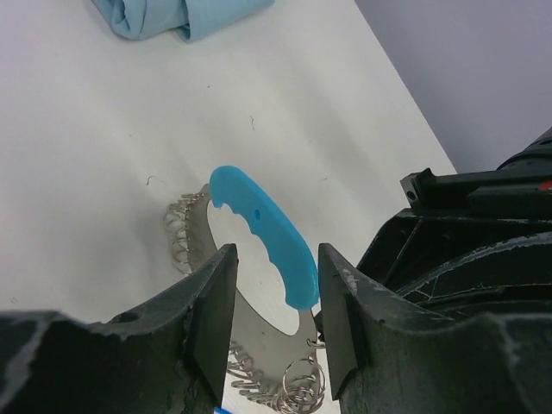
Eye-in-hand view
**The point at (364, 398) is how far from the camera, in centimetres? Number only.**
7.1

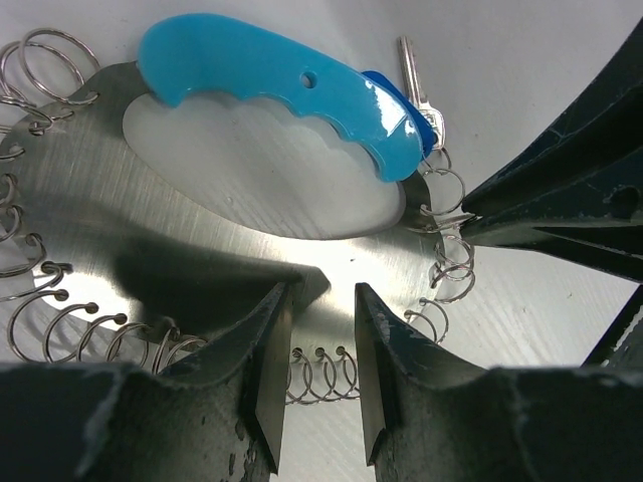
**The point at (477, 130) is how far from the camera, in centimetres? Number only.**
19.6

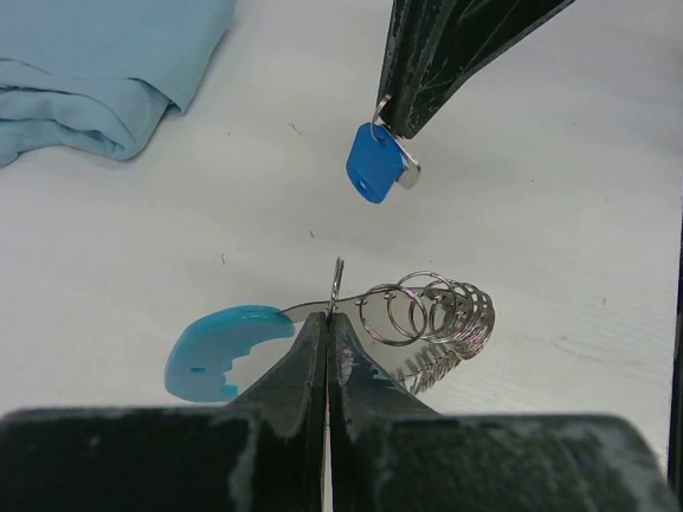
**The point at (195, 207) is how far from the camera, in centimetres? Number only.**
36.5

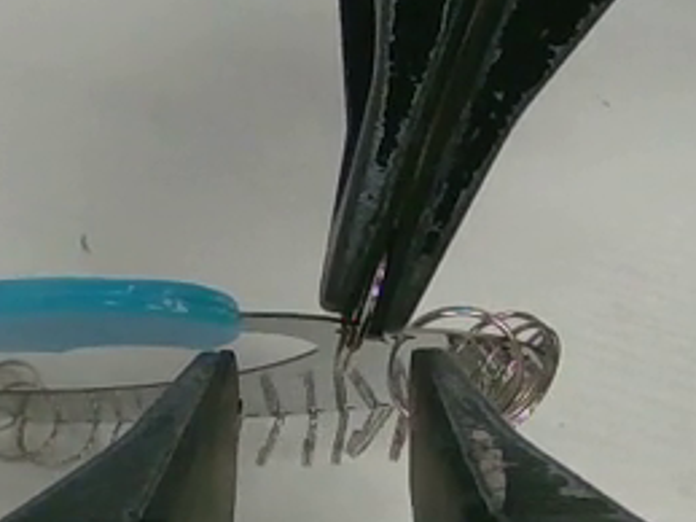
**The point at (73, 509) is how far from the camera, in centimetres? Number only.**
8.9

